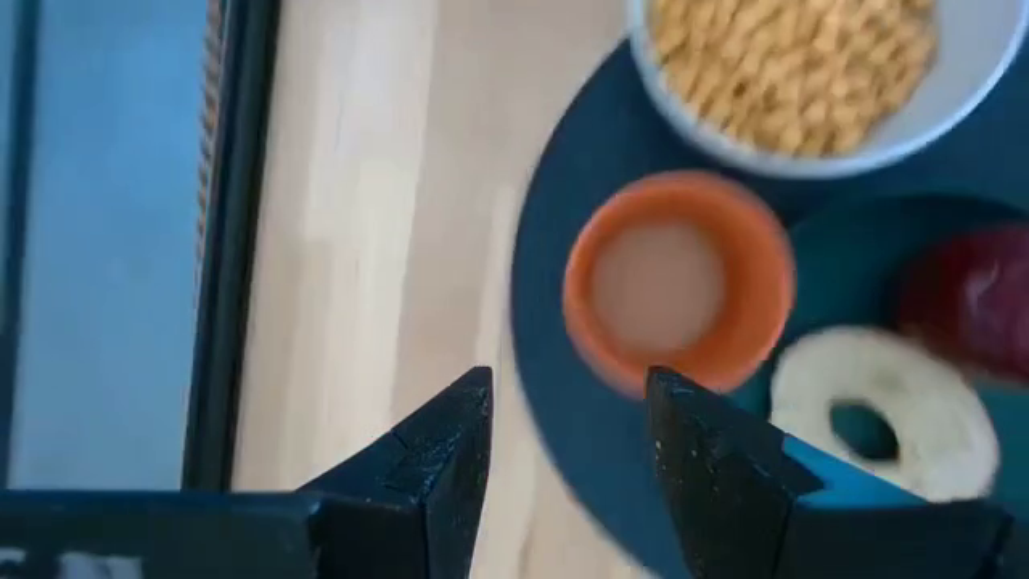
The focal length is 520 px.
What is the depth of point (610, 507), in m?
0.290
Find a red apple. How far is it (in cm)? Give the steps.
Pixel: (962, 306)
Edges: (962, 237), (962, 364)
Span in the image = 364 - 237 = 127 px
Actual span ≈ 5.2 cm
Distance from the camera = focal length * actual span / span in the image = 520 * 5.2 / 127 = 21.3 cm
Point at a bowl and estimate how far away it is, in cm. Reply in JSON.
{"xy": [991, 47], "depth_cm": 20.6}
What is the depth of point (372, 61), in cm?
31.2
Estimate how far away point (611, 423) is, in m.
0.290
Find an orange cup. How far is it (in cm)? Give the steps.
Pixel: (692, 195)
Edges: (563, 291), (794, 274)
Span in the image = sqrt((794 - 563)^2 + (291 - 274)^2) = 232 px
Actual span ≈ 8.0 cm
Distance from the camera = focal length * actual span / span in the image = 520 * 8.0 / 232 = 17.9 cm
